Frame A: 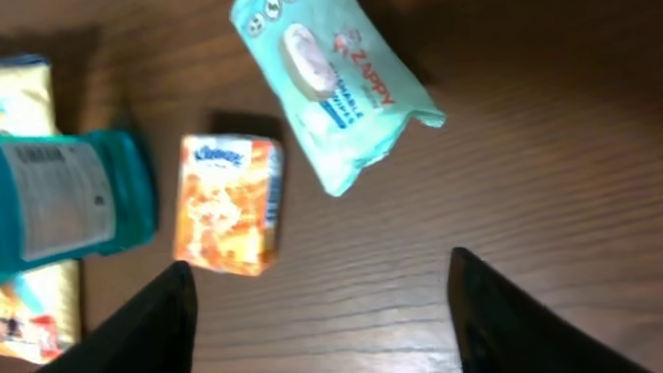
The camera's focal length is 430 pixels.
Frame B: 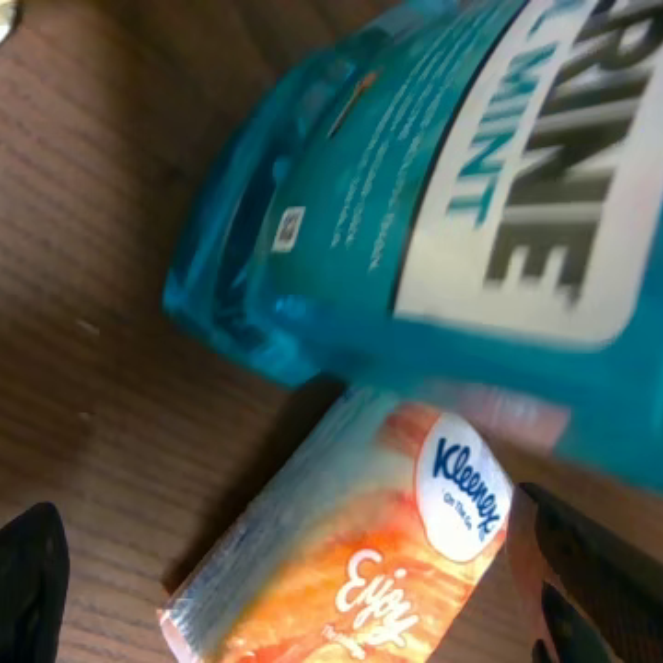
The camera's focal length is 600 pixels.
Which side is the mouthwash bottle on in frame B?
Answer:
right
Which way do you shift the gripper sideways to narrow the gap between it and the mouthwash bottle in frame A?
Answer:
left
